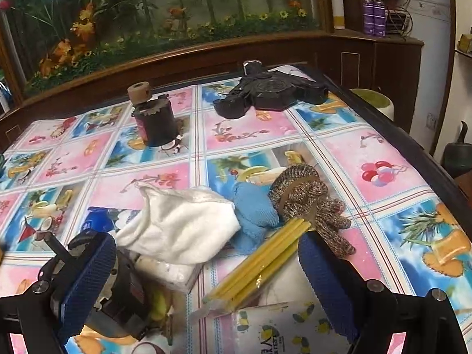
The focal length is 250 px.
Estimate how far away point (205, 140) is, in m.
0.357
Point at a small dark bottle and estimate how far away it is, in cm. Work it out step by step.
Pixel: (154, 116)
Edges: (143, 81), (162, 146)
Size in the image = √((162 − 143)² + (146 − 81)²) = 68 px
Physical size ≈ 9.7 cm
Distance = focal length × physical size / size in the image = 250 × 9.7 / 68 = 35.7 cm
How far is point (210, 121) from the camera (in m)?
0.400
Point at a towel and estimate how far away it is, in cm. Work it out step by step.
Pixel: (186, 227)
Edges: (141, 209), (228, 239)
Size in the image = √((228 − 141)² + (239 − 209)²) = 92 px
Physical size ≈ 6.2 cm
Distance = focal length × physical size / size in the image = 250 × 6.2 / 92 = 16.8 cm
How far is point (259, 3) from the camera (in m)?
1.079
